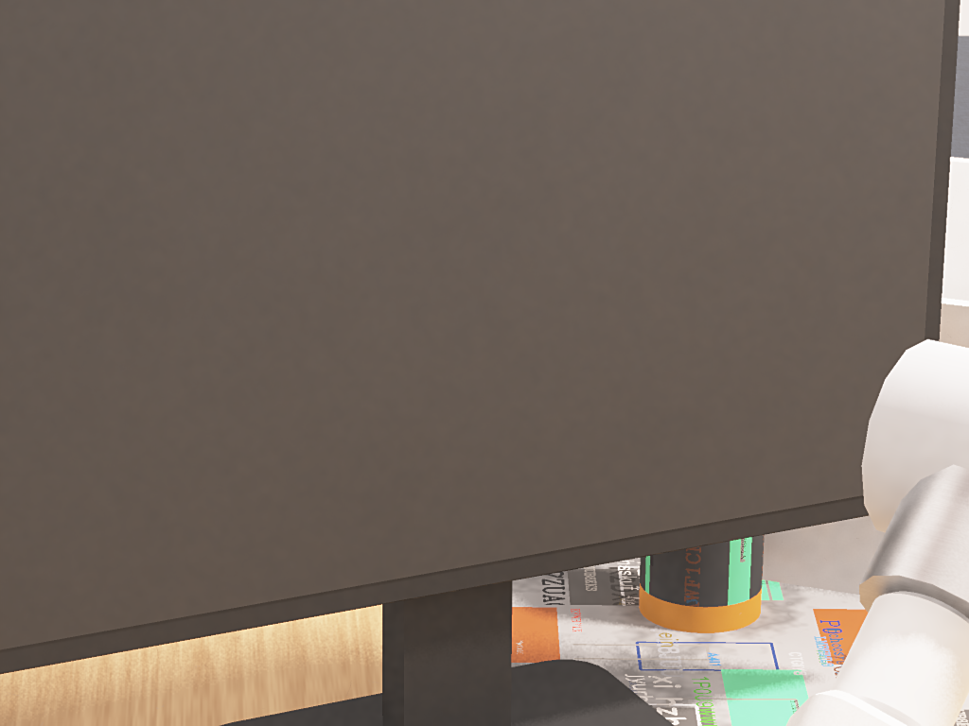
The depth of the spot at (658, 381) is 1.31 m.
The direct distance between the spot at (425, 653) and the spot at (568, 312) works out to 0.17 m.
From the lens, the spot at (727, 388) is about 1.33 m away.
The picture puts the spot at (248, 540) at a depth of 1.24 m.
